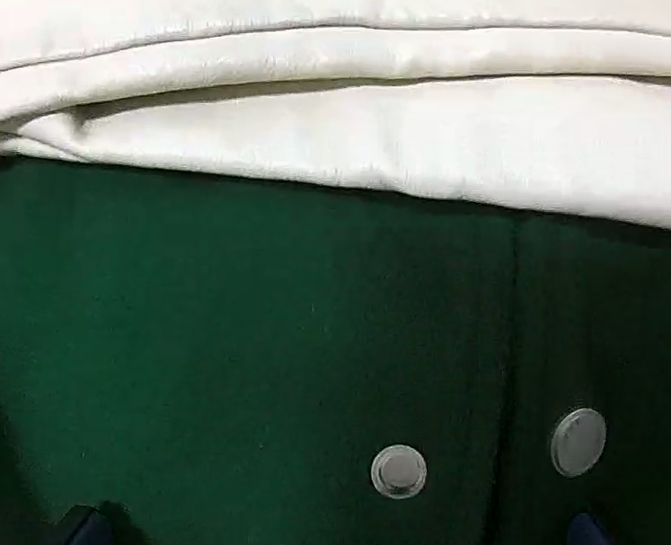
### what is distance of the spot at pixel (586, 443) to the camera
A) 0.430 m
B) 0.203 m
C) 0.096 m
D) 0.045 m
C

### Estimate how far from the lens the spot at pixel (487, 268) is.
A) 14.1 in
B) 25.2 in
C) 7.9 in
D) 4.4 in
D

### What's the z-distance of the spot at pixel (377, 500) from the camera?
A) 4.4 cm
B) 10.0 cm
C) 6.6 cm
B

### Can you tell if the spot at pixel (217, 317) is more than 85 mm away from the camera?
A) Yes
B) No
A

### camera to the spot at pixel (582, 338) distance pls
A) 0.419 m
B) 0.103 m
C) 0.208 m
B

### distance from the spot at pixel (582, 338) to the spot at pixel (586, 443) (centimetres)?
2.1 cm

